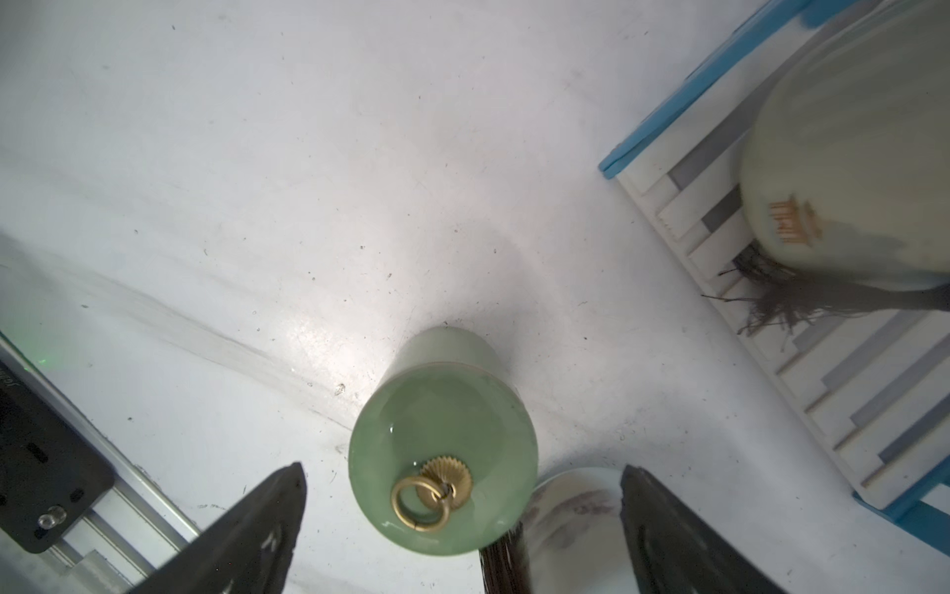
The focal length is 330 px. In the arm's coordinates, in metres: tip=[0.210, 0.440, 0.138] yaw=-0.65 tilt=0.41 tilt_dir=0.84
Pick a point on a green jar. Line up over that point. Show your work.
Green jar: pixel (443, 409)
Spot straight below the gripper: (462, 437)
Gap right in the image ≈ -0.007 m
Gap up in the image ≈ 0.010 m
Image right, in the arm's axes = (cos(yaw), sin(yaw)) = (cos(-0.65), sin(-0.65)) = (0.796, -0.605)
Image up, in the arm's axes = (-sin(yaw), cos(yaw)) = (0.605, 0.796)
Move = gap right × image right + gap up × image up = -0.007 × (0.796, -0.605) + 0.010 × (0.605, 0.796) = (0.000, 0.012) m
Goal = tip + move = (0.210, 0.440) + (0.000, 0.012) = (0.210, 0.452) m
Distance to move = √(0.000² + 0.012²) = 0.012 m
Lined up already (within 0.02 m)? 0.012 < 0.02, so yes
